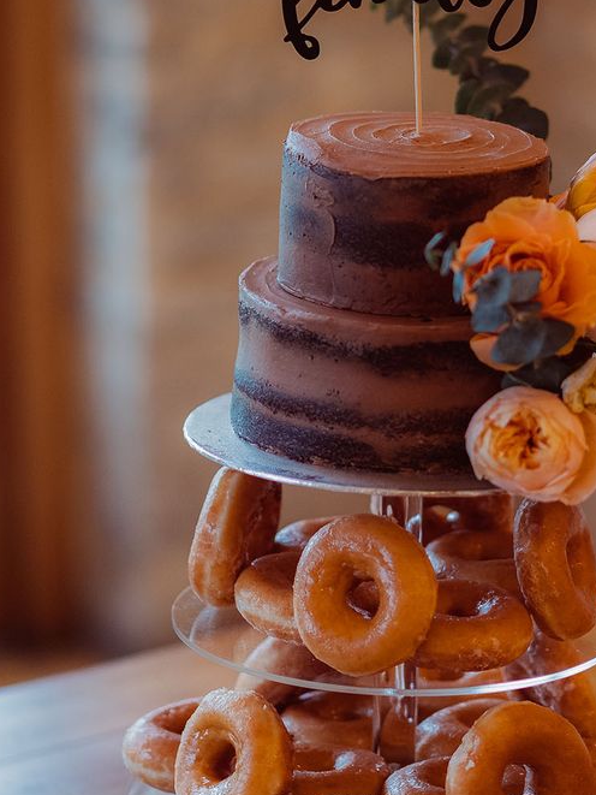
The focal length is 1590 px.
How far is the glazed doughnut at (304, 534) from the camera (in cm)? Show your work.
Edge pixels: (274, 547), (336, 517)
Actual size ~ 5.6 cm
Size in pixels = sqrt((336 - 274)**2 + (547 - 517)**2) = 69 px
Distance from the camera = focal length * actual size / size in pixels = 1590 * 5.6 / 69 = 129.0 cm
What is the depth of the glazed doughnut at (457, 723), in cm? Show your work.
Edge pixels: (415, 760), (504, 699)
Actual size ~ 8.5 cm
Size in pixels = sqrt((504 - 415)**2 + (760 - 699)**2) = 108 px
Distance from the camera = focal length * actual size / size in pixels = 1590 * 8.5 / 108 = 125.1 cm
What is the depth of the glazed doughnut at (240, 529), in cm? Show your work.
Edge pixels: (254, 476), (214, 607)
Actual size ~ 10.4 cm
Size in pixels = sqrt((254 - 214)**2 + (607 - 476)**2) = 137 px
Distance from the camera = focal length * actual size / size in pixels = 1590 * 10.4 / 137 = 120.7 cm
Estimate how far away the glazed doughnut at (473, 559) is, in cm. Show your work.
Edge pixels: (429, 559), (514, 562)
Actual size ~ 6.8 cm
Size in pixels = sqrt((514 - 429)**2 + (562 - 559)**2) = 85 px
Distance from the camera = focal length * actual size / size in pixels = 1590 * 6.8 / 85 = 127.2 cm
